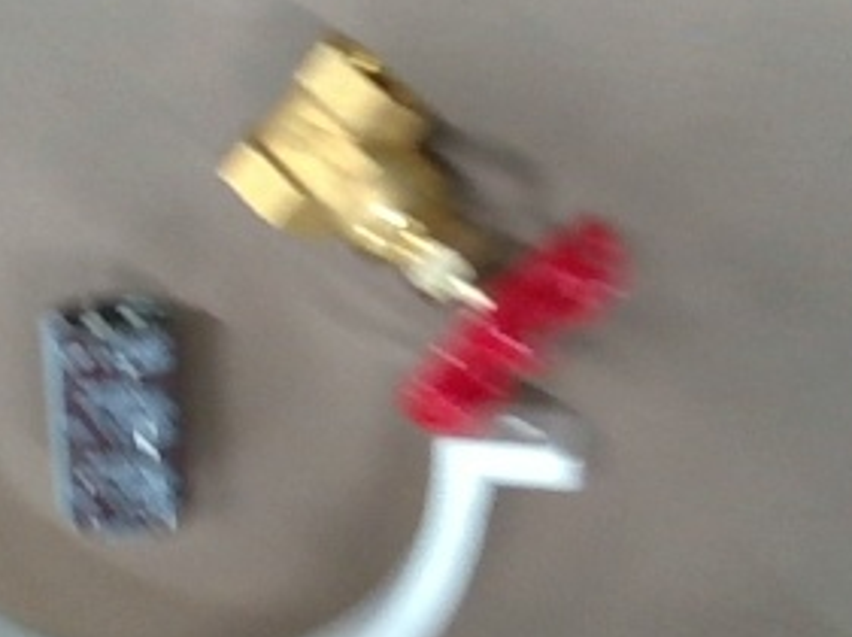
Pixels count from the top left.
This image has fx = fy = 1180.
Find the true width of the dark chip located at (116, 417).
2.8 centimeters.

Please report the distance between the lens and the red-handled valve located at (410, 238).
22.4 centimeters.

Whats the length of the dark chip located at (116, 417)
5.1 centimeters.

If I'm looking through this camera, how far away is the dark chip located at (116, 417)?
24.8 centimeters.

